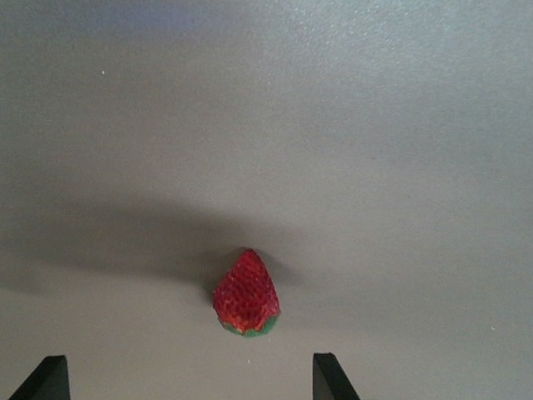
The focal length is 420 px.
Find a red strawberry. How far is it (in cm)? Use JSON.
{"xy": [245, 300], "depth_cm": 18.7}
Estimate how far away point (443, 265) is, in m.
0.21
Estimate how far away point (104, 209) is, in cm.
19.2
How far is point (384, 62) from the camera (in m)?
0.16
